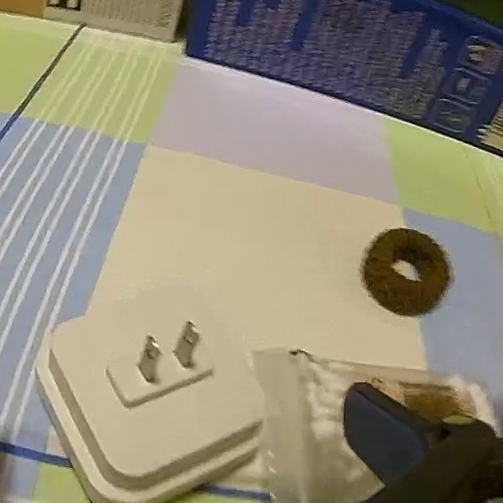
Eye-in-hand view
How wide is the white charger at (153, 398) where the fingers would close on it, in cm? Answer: ~6.4 cm
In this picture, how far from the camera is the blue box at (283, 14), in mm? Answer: ~331 mm
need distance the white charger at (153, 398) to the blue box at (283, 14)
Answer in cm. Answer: ~26.8 cm
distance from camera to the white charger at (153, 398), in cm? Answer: ~16.0 cm
